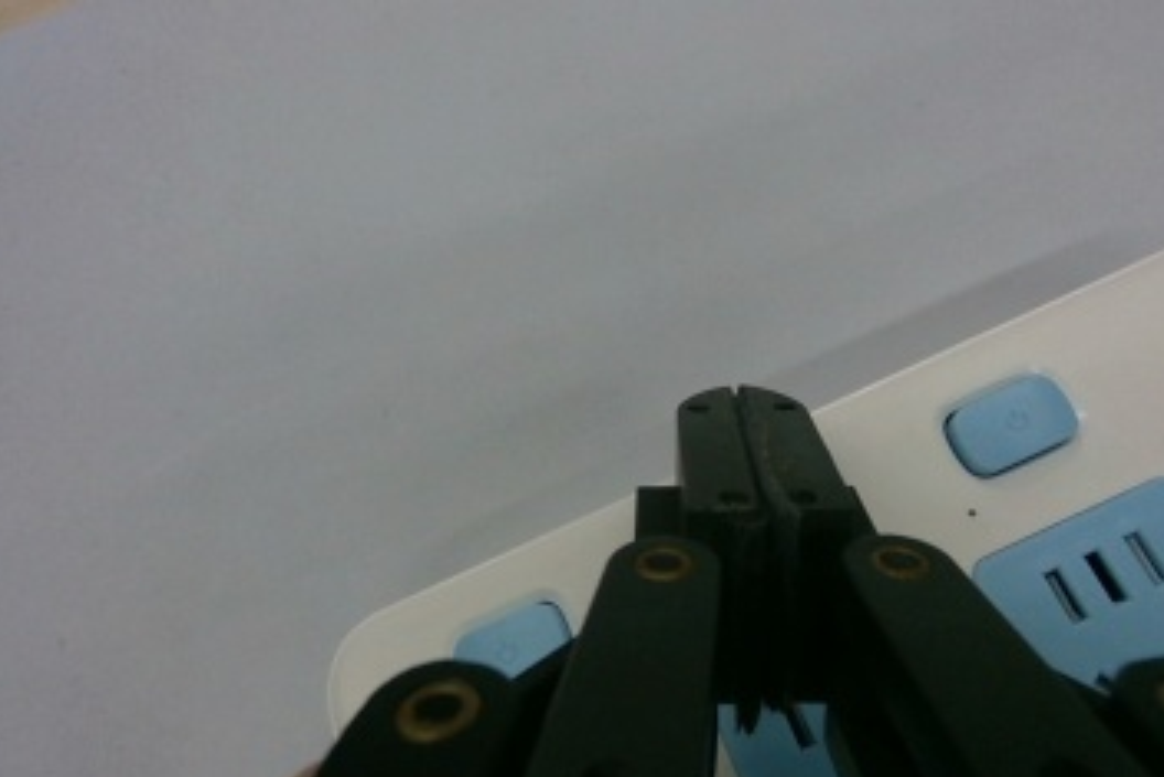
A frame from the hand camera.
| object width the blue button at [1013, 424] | 0.012 meters |
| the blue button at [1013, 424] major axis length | 0.019 meters |
